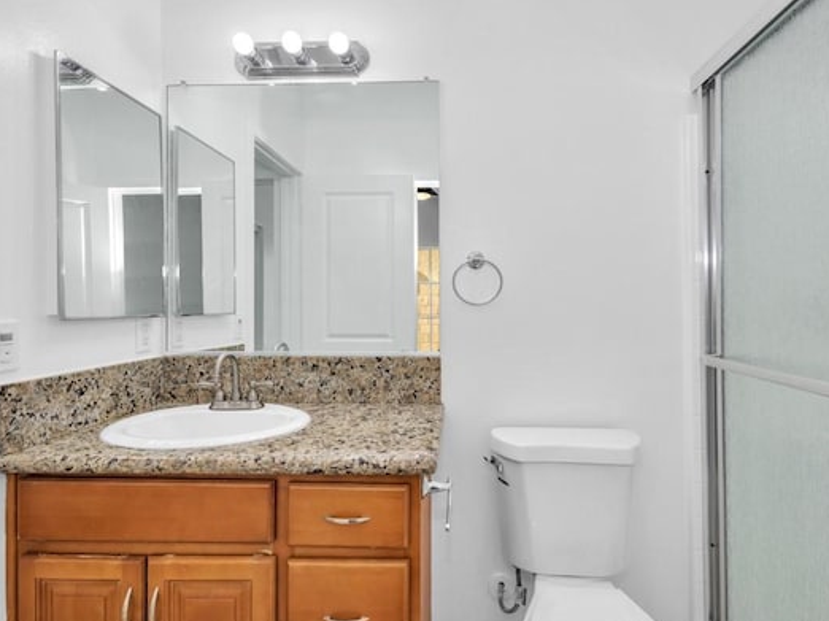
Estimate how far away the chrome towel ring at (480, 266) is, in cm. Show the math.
Edge pixels: (477, 251), (477, 307)
Actual size ≈ 17.8 cm
Apparent size = 307 - 251 = 56 px
Focal length ≈ 590 px
Depth = focal length × actual size / apparent size = 590 × 17.8 / 56 = 187.5 cm
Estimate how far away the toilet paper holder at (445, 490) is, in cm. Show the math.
Edge pixels: (445, 479), (445, 531)
Actual size ≈ 12.2 cm
Apparent size = 531 - 479 = 52 px
Depth = focal length × actual size / apparent size = 590 × 12.2 / 52 = 138.4 cm
